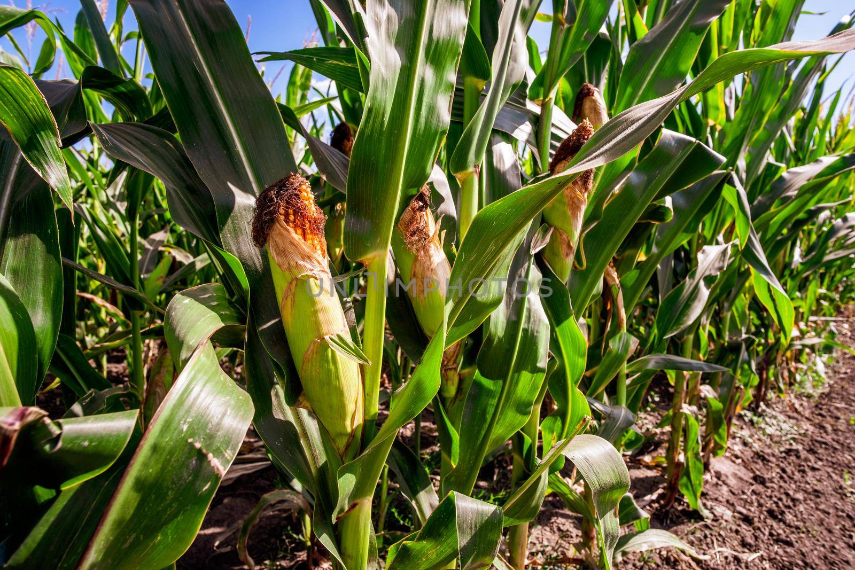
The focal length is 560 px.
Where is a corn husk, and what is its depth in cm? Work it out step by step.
Position in the image: (311, 309)
Opposite edges: (278, 181), (350, 455)
Size in pixels = √((350 - 278)² + (455 - 181)²) = 283 px
Real size ≈ 26.0 cm
Depth = focal length · real size / size in pixels = 560 · 26.0 / 283 = 51.4 cm
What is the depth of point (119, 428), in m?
0.387
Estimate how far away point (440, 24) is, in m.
0.530
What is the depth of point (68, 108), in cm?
60.5
